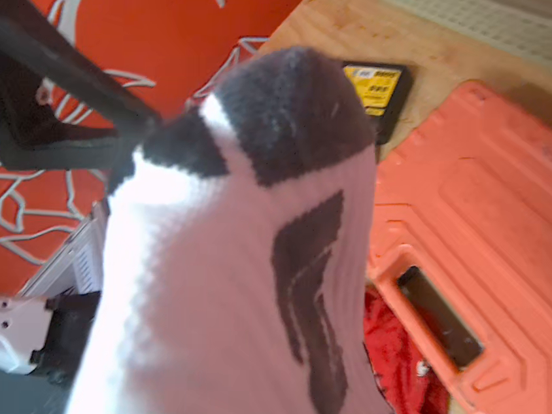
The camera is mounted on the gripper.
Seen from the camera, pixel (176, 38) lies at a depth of 684 millimeters.
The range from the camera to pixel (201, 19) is 685 millimeters.
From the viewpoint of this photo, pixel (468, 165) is 371 millimeters away.
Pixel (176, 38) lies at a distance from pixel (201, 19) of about 49 millimeters.
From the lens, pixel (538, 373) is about 292 millimeters away.
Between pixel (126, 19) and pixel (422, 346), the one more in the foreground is pixel (422, 346).
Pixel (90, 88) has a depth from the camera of 125 millimeters.
